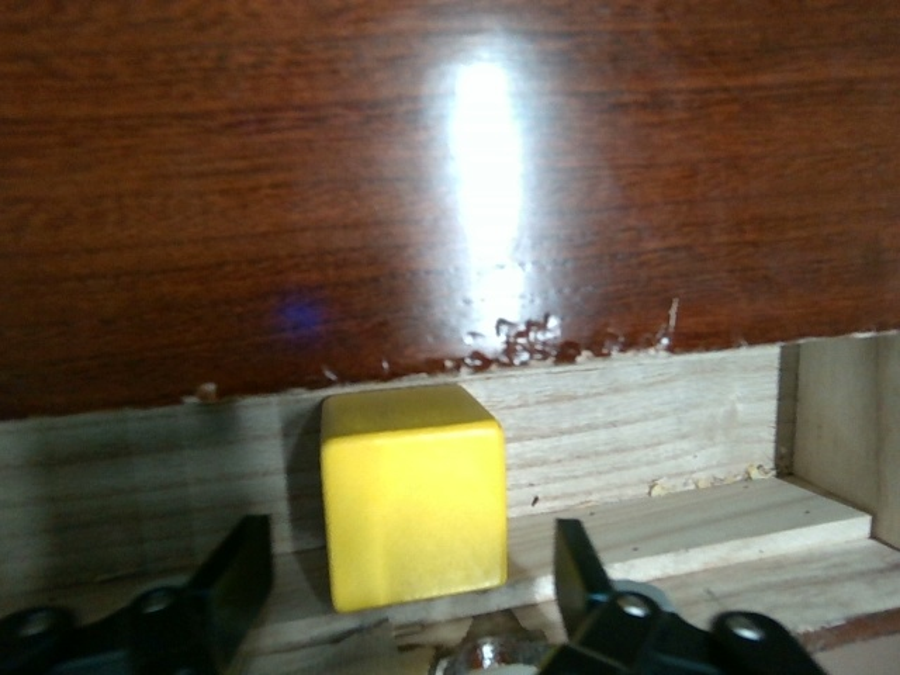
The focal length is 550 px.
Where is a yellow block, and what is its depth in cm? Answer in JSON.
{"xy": [414, 463], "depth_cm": 14.7}
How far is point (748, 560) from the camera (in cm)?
19.1
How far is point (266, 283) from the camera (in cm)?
9.7
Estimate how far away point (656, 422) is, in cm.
22.0
